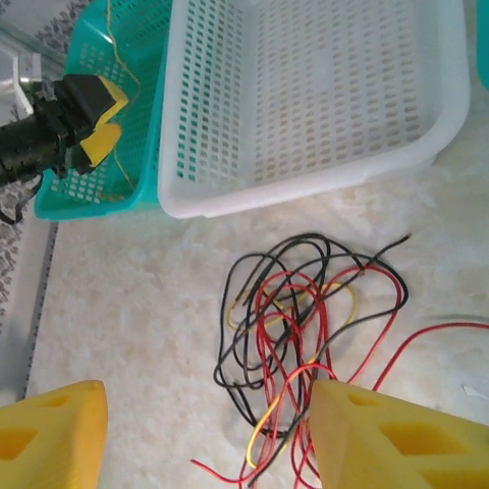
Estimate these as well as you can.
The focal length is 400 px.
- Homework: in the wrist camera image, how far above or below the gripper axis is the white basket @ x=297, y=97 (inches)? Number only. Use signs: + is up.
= 1.3
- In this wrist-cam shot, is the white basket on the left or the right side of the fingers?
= right
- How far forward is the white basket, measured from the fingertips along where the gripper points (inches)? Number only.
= 15.4
